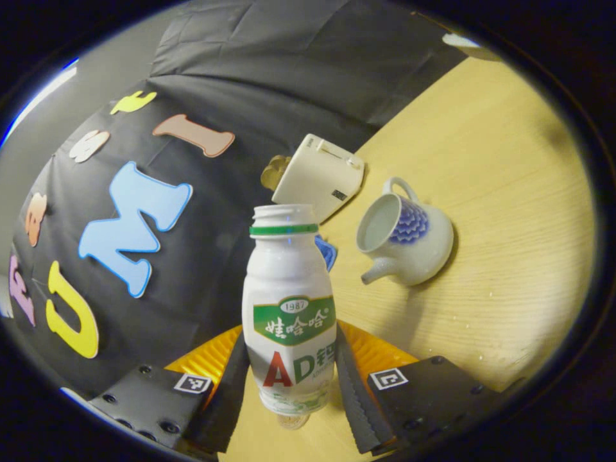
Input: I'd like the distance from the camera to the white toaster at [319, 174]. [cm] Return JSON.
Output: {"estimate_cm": 40.2}
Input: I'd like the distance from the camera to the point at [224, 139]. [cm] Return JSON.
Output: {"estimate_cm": 59.7}
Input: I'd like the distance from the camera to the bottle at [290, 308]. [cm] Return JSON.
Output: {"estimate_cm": 9.5}
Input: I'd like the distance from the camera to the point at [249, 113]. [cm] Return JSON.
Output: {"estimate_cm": 63.7}
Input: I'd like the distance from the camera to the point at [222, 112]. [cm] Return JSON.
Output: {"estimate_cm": 62.0}
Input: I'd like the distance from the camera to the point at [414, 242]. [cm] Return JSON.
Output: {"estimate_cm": 14.2}
